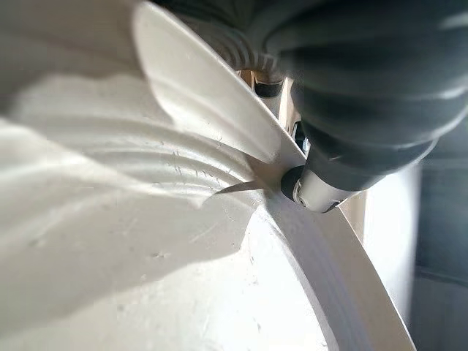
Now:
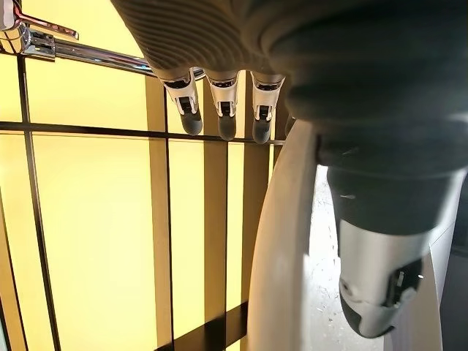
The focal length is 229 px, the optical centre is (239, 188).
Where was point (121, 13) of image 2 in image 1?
moved
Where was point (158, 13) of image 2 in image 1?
moved
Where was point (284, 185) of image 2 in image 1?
moved
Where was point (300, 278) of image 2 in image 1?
moved
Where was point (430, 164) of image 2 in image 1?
on the gripper
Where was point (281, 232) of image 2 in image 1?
moved
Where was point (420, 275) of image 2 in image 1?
on the gripper
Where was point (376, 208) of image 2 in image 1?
on the gripper
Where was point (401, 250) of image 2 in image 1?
moved
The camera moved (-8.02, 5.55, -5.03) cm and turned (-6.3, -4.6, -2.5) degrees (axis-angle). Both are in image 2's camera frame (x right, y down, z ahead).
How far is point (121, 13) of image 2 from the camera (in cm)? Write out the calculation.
Match in image 1: it moved, so can't triangulate
Depth by eye ≈ 7.2 cm
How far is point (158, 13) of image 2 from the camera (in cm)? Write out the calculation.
Match in image 1: it moved, so can't triangulate
Depth by eye ≈ 6.9 cm
